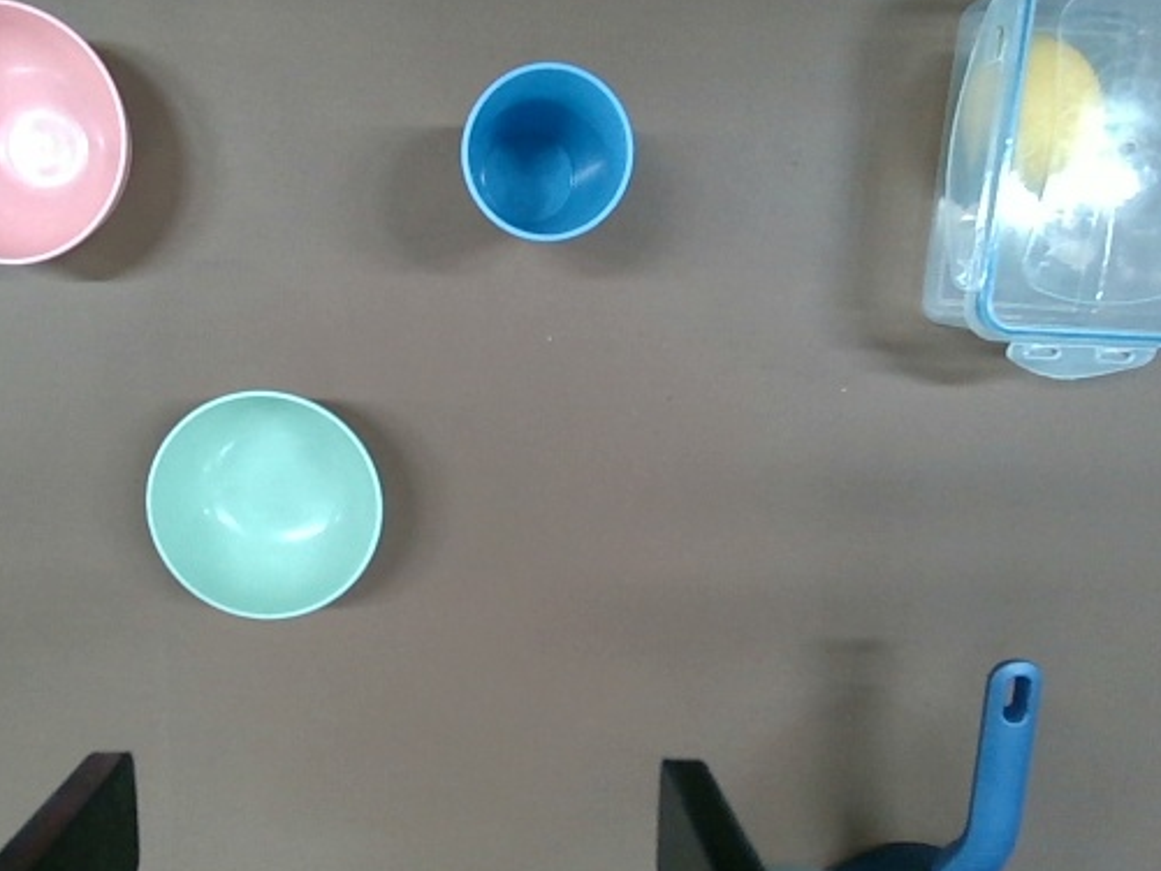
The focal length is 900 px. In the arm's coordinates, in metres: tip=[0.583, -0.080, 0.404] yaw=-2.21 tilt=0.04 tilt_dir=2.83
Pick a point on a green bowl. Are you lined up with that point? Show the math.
Green bowl: at (265, 489)
Going straight down, the gripper lands at: (431, 447)
Offset right in the image ≈ -0.105 m
Offset up in the image ≈ -0.025 m
Image right, in the arm's axes = (cos(yaw), sin(yaw)) = (cos(-2.21), sin(-2.21)) = (-0.597, -0.803)
Image up, in the arm's axes = (-sin(yaw), cos(yaw)) = (0.803, -0.597)
Move = offset right · image right + offset up · image up = -0.105 · (-0.597, -0.803) + (-0.025) · (0.803, -0.597) = (0.043, 0.099) m
New position = tip + move = (0.583, -0.080) + (0.043, 0.099) = (0.626, 0.019) m
Distance to move = √(0.043² + 0.099²) = 0.108 m
Lined up (within 0.02 m)? 0.108 ≥ 0.02, so no
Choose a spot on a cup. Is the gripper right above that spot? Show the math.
Cup: at (548, 137)
Going straight down, the gripper lands at: (431, 447)
Offset right in the image ≈ 0.071 m
Offset up in the image ≈ 0.182 m
Image right, in the arm's axes = (cos(yaw), sin(yaw)) = (cos(-2.21), sin(-2.21)) = (-0.597, -0.803)
Image up, in the arm's axes = (-sin(yaw), cos(yaw)) = (0.803, -0.597)
Move = offset right · image right + offset up · image up = 0.071 · (-0.597, -0.803) + 0.182 · (0.803, -0.597) = (0.104, -0.166) m
New position = tip + move = (0.583, -0.080) + (0.104, -0.166) = (0.687, -0.246) m
Distance to move = √(0.104² + (-0.166)²) = 0.196 m
Lined up (within 0.02 m)? 0.196 ≥ 0.02, so no
